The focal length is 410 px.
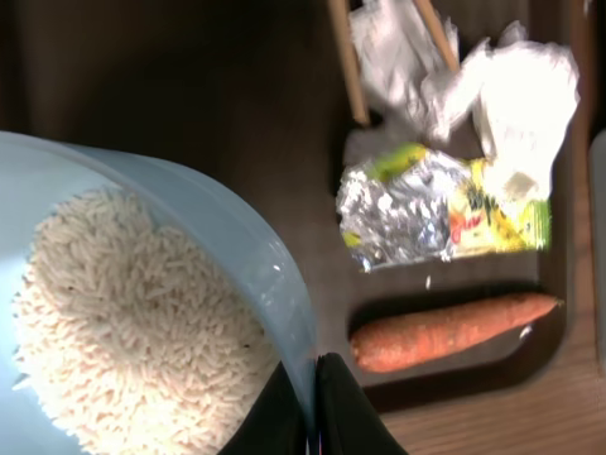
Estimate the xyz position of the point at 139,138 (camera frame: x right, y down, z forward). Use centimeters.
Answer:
(-8.0, -4.4, 20.2)

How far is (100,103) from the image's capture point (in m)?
0.198

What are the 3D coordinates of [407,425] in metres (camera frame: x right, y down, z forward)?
(0.063, 0.120, 0.247)

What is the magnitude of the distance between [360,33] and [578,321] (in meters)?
0.232

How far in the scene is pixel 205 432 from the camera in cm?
12.3

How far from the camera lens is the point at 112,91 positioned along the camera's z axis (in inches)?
7.81

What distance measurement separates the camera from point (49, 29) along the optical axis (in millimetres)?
191

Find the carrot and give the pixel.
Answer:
[456,330]

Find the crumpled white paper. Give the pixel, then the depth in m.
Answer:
(506, 89), 0.210 m

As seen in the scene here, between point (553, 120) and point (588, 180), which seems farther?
point (588, 180)

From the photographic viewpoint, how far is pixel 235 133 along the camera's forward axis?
21.2cm

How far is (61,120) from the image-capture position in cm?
19.4

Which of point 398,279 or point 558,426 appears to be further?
point 558,426

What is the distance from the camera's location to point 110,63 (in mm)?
197

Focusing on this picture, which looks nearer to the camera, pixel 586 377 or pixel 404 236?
pixel 404 236

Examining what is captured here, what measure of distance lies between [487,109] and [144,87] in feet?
0.573

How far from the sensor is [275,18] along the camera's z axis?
212mm

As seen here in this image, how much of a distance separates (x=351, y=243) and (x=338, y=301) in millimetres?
37

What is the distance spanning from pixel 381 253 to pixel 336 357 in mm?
131
